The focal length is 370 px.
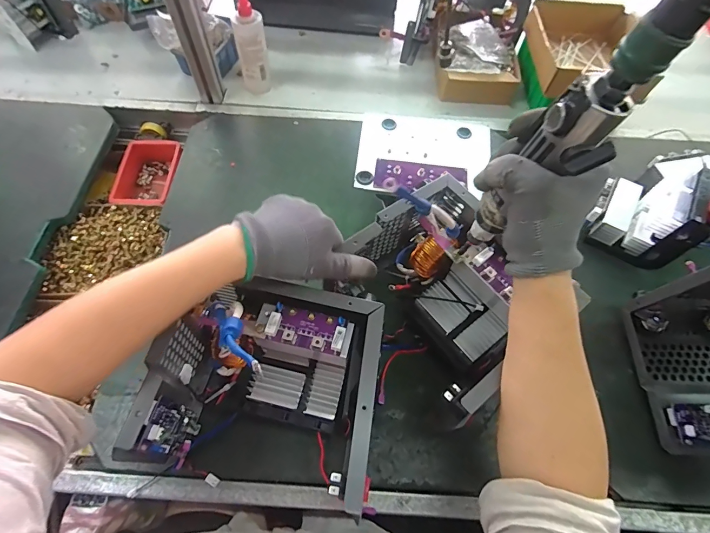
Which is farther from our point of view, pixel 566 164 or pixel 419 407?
pixel 419 407

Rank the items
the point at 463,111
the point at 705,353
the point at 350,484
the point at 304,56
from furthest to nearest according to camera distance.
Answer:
the point at 304,56
the point at 463,111
the point at 705,353
the point at 350,484

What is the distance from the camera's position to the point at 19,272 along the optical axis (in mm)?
530

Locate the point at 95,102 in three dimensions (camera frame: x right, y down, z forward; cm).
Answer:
(-49.8, -31.4, 70.9)

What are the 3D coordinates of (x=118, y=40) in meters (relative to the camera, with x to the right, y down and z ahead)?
(-0.537, -0.512, 0.842)

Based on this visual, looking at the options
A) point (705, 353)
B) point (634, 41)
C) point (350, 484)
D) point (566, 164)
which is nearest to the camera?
point (634, 41)

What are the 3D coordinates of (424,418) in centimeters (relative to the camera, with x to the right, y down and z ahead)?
(8.4, 18.6, 45.6)

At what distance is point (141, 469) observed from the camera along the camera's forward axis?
16.69 inches

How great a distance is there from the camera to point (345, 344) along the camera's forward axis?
14.93 inches

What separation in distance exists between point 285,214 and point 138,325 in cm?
15.8

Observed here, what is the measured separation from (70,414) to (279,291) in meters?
0.187

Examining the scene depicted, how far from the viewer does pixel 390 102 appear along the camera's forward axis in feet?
2.479

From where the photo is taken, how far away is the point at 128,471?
0.424 m

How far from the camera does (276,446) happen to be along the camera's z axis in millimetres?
437

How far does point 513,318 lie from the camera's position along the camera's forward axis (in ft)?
1.043

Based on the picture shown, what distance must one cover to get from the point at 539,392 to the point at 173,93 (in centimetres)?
81.9

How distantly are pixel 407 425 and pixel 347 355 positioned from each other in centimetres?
14.4

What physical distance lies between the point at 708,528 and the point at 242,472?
526 mm

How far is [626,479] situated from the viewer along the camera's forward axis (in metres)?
0.447

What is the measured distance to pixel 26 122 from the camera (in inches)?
26.11

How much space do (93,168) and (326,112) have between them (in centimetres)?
42.3

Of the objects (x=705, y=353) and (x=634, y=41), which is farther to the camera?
(x=705, y=353)

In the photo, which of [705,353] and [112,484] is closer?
[112,484]
